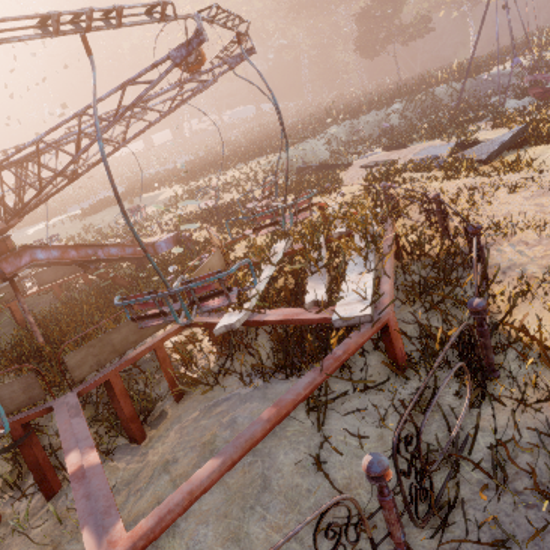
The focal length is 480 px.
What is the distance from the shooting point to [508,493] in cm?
356

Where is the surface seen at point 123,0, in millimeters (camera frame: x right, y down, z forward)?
(-17913, -32395, 53691)

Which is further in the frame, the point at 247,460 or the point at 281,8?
the point at 281,8

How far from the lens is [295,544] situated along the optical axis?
3745mm

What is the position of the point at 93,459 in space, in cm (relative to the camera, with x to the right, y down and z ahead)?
(-150, 151, 392)

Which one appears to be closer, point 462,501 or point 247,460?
point 462,501

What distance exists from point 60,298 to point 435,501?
9.97 metres

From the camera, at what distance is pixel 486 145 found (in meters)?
13.5

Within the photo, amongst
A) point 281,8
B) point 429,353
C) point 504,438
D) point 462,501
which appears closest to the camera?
point 462,501

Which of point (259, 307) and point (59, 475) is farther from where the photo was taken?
point (259, 307)

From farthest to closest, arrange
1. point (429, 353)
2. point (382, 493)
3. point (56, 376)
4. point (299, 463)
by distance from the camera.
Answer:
point (56, 376) → point (429, 353) → point (299, 463) → point (382, 493)

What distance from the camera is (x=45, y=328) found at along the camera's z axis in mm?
9310

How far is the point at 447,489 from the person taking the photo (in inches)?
149

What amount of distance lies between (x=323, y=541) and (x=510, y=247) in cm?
485

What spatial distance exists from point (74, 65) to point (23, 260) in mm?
57776

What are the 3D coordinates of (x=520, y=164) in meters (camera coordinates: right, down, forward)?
(5.48, -2.53, 11.28)

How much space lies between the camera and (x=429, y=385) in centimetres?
468

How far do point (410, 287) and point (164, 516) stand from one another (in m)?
4.43

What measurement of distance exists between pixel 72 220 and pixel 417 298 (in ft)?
76.1

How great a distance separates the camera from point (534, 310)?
5.36 meters

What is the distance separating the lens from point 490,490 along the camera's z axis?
3.63m

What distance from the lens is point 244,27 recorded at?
76.5 metres

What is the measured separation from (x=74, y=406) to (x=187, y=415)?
4.13 ft
